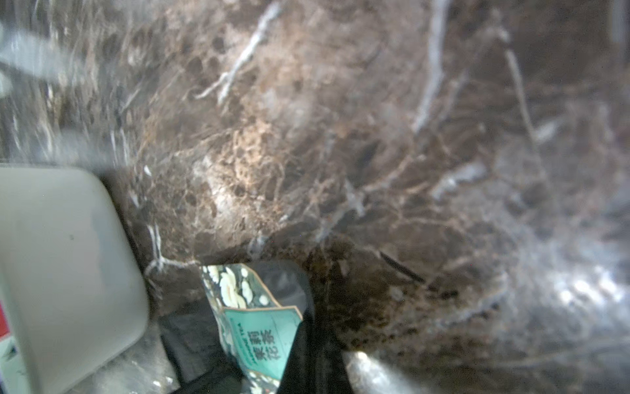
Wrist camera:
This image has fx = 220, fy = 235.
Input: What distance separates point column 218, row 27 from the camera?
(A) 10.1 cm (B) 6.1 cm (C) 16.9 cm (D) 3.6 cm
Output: (A)
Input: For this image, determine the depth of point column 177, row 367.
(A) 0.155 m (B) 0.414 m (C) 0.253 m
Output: (A)
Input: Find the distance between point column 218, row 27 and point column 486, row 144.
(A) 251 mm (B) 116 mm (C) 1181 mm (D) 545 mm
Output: (B)
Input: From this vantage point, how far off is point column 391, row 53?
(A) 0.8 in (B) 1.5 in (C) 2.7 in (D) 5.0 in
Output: (C)
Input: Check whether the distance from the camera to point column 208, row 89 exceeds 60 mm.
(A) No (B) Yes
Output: (B)
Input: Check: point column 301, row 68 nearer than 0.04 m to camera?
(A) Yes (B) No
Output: (B)
